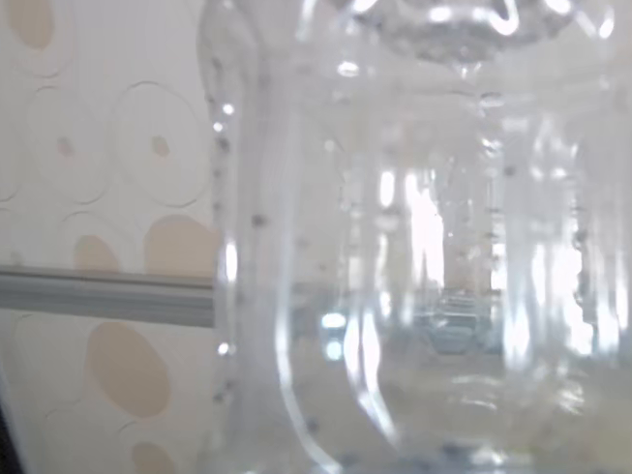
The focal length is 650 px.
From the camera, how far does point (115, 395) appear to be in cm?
77.0

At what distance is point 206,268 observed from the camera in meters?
0.633

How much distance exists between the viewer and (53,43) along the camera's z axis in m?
0.631

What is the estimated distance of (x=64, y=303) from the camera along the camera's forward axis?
28.43 inches

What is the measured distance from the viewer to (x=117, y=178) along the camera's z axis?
0.651 metres

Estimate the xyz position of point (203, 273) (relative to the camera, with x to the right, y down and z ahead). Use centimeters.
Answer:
(-9.2, 2.9, 63.6)

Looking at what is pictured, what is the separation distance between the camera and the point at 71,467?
2.808 ft

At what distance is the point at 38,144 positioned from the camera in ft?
2.256

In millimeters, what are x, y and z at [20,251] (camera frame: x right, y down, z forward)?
(-286, 10, 759)

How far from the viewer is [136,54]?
1.925 ft

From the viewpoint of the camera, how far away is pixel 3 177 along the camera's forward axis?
730 mm
